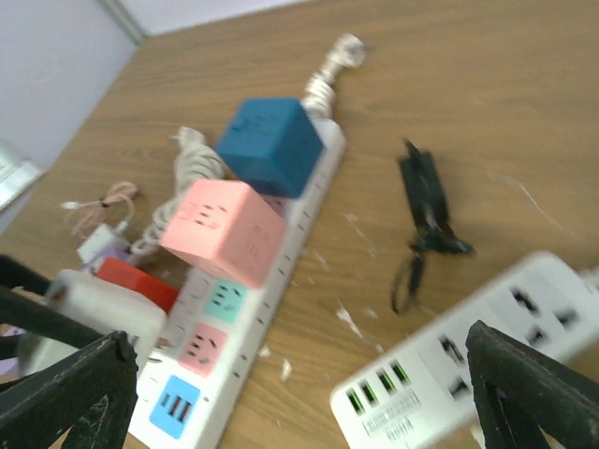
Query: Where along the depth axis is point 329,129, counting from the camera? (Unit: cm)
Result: Roughly 33.5 cm.
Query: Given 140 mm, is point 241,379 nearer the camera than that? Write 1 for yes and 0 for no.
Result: 0
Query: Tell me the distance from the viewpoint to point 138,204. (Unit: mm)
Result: Roughly 454 mm from the viewpoint.
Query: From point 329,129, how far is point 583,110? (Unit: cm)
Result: roughly 19.9 cm
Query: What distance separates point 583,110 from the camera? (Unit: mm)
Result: Roughly 278 mm.
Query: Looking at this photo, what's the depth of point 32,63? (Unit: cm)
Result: Looks like 61.5 cm.
